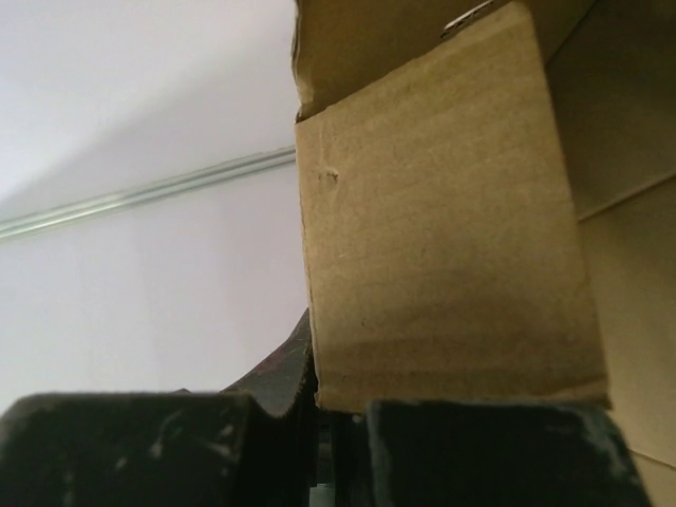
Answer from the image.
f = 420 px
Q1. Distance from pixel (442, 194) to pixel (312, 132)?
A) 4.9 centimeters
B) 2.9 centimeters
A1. B

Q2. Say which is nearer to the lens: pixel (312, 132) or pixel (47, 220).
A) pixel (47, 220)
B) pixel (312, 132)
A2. B

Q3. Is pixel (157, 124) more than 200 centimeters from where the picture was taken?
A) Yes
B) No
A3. B

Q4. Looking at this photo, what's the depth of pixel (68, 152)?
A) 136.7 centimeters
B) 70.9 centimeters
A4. B

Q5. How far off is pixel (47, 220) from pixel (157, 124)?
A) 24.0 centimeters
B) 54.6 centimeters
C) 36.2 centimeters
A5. C

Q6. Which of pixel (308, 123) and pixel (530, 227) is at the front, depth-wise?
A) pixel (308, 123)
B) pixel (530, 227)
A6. B

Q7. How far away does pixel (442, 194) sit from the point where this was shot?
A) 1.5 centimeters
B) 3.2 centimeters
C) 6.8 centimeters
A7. C

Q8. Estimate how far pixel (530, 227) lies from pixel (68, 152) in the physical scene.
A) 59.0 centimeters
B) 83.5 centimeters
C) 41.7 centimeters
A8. B

